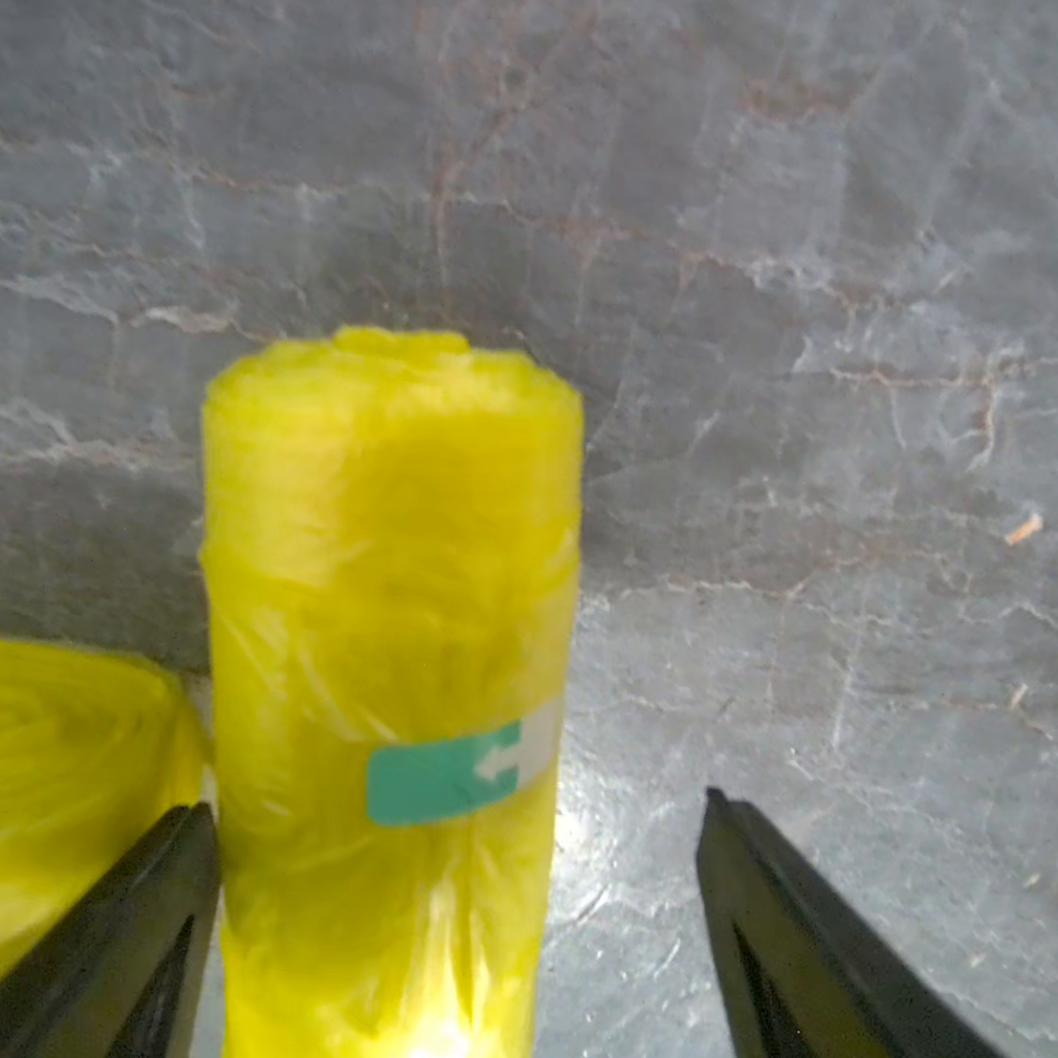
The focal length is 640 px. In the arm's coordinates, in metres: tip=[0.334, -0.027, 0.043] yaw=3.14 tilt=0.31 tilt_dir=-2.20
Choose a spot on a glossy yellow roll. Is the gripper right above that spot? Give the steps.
Glossy yellow roll: at (411, 818)
Spot straight below the gripper: (449, 846)
Gap right in the picture: about -0.007 m
Gap up in the picture: about 0.014 m
Picture right, in the arm's axes = (cos(yaw), sin(yaw)) = (cos(3.14), sin(3.14)) = (-1.000, 0.002)
Picture up, in the arm's axes = (-sin(yaw), cos(yaw)) = (-0.002, -1.000)
Move = gap right * picture right + gap up * picture up = -0.007 * (-1.000, 0.002) + 0.014 * (-0.002, -1.000) = (0.007, -0.014) m
New position = tip + move = (0.334, -0.027) + (0.007, -0.014) = (0.341, -0.041) m
Length of the move = sqrt(0.007^2 + (-0.014)^2) = 0.016 m
Lined up (within 0.02 m)? 0.016 < 0.02, so yes
